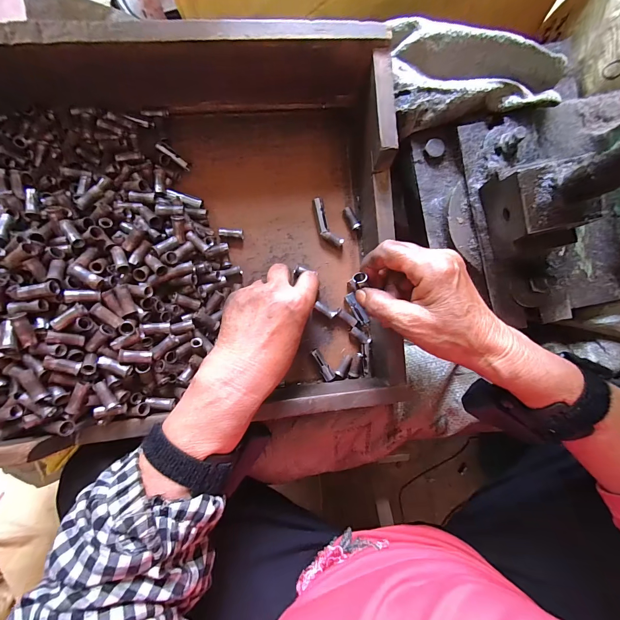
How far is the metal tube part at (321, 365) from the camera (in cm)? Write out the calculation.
Opposite edges: (315, 349), (332, 381)
True size ~ 4.0 cm
Size in the image = sqrt((332 - 315)**2 + (381 - 349)**2) = 36 px
Focal length ~ 320 px
Depth = focal length * true size / size in the image = 320 * 4.0 / 36 = 35.6 cm
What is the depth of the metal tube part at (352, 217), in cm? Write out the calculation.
Opposite edges: (345, 207), (358, 231)
True size ~ 3.1 cm
Size in the image = sqrt((358 - 345)**2 + (231 - 207)**2) = 27 px
Depth = focal length * true size / size in the image = 320 * 3.1 / 27 = 36.7 cm
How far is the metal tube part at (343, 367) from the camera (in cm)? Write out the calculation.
Opposite edges: (349, 355), (338, 379)
True size ~ 2.9 cm
Size in the image = sqrt((349 - 338)**2 + (379 - 355)**2) = 26 px
Depth = focal length * true size / size in the image = 320 * 2.9 / 26 = 35.7 cm
